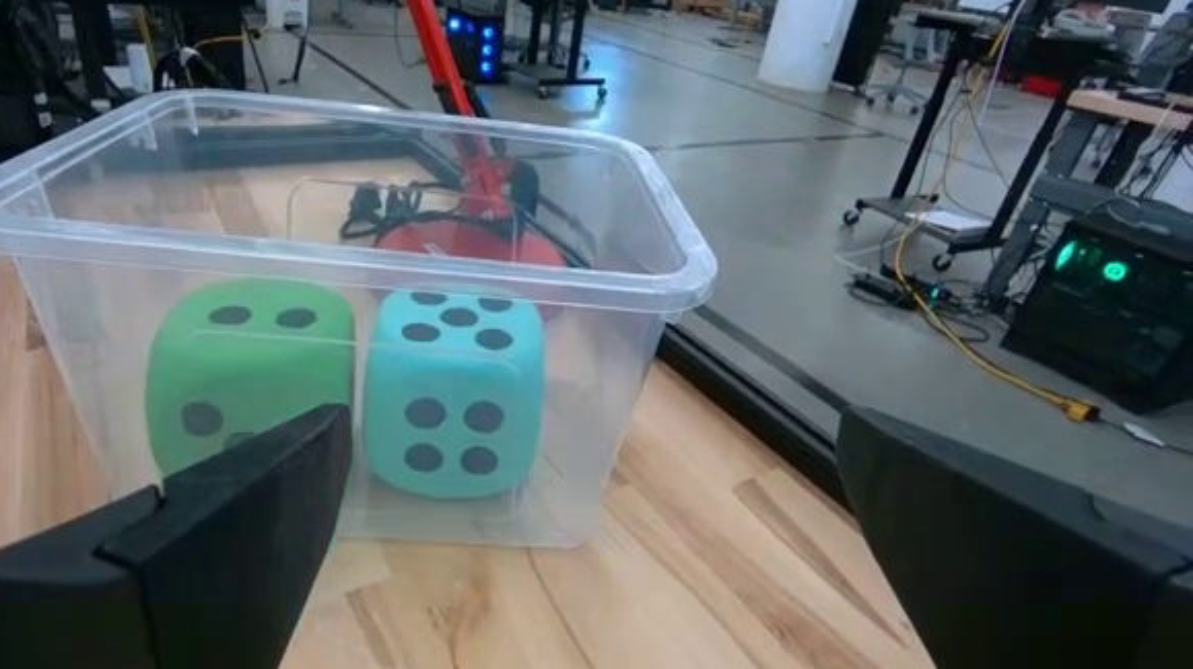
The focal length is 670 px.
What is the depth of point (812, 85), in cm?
557.8
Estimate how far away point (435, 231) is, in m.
0.393
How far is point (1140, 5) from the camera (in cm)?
238.8
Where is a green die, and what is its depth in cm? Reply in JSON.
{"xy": [252, 353], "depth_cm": 23.5}
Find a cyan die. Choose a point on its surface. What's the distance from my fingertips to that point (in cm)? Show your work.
Where the fingertips would meet: at (599, 432), depth: about 10.9 cm
Cyan die: at (454, 367), depth: about 24.1 cm
Ahead = object depth - fingertip depth = 24.1 - 10.9 = 13.2 cm
Right of the fingertips: about -3.9 cm
Down from the fingertips: about -0.1 cm
Distance = sqrt(ahead^2 + right^2 + down^2) = sqrt(13.2^2 + (-3.9)^2 + (-0.1)^2) = 13.8 cm
